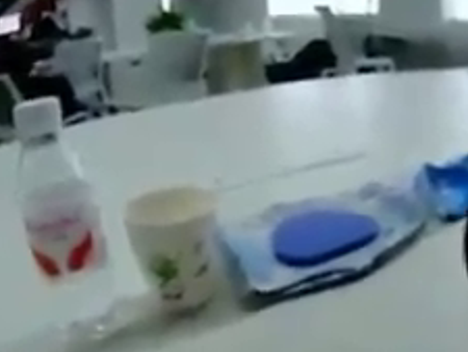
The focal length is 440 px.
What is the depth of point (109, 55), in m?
2.71
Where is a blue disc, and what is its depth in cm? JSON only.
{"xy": [310, 236], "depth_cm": 40.9}
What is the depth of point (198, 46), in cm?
229.8
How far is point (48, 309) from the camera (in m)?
0.34
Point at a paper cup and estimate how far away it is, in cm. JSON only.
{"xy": [169, 223], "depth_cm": 29.4}
